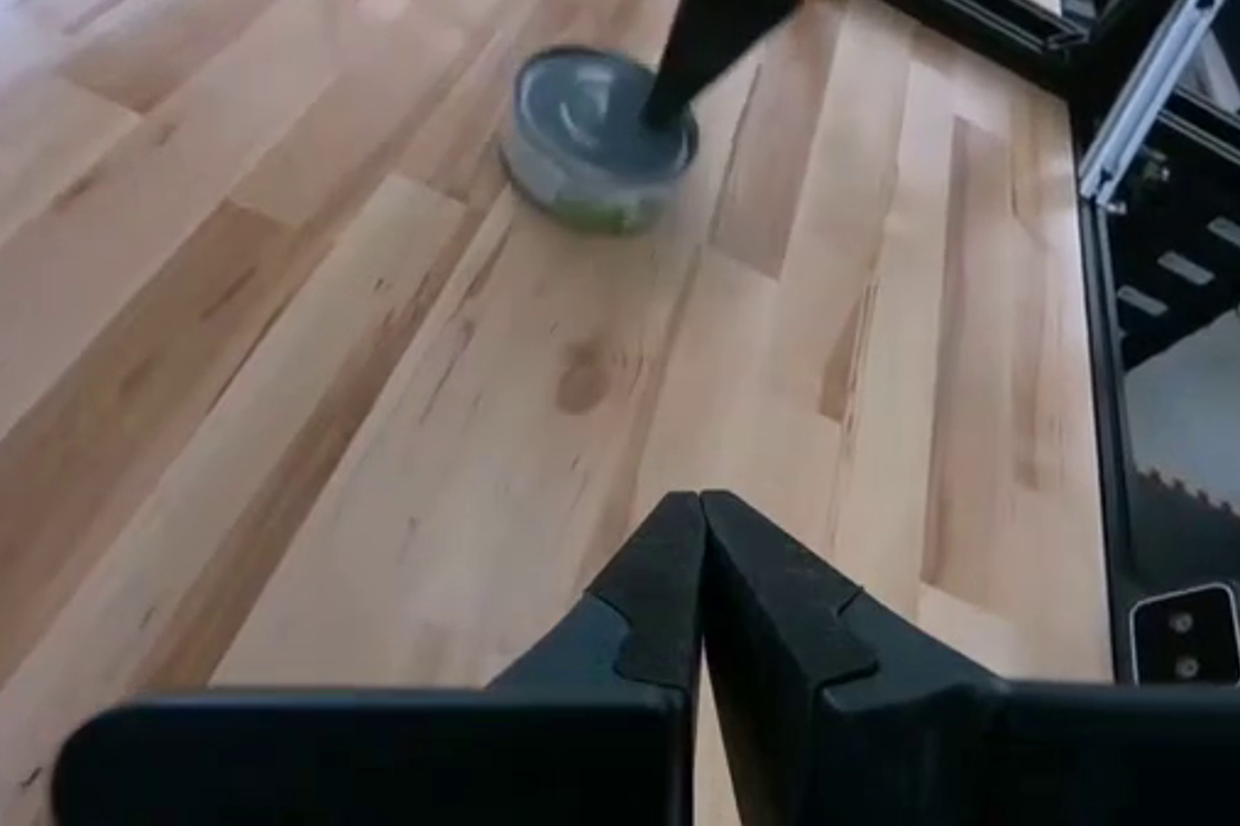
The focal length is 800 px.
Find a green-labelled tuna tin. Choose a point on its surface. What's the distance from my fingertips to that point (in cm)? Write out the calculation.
Where the fingertips would meet: pixel (707, 531), depth ≈ 11.0 cm
Green-labelled tuna tin: pixel (593, 164), depth ≈ 33.9 cm
Forward = object depth − fingertip depth = 33.9 − 11.0 = 22.9 cm
Right of the fingertips ≈ -2.8 cm
Down from the fingertips ≈ -11.7 cm
Straight-line distance = √(forward² + right² + down²) = √(22.9² + (-2.8)² + (-11.7)²) = 25.9 cm
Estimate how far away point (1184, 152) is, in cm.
57.7
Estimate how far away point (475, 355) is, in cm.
30.0
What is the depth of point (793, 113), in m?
0.451
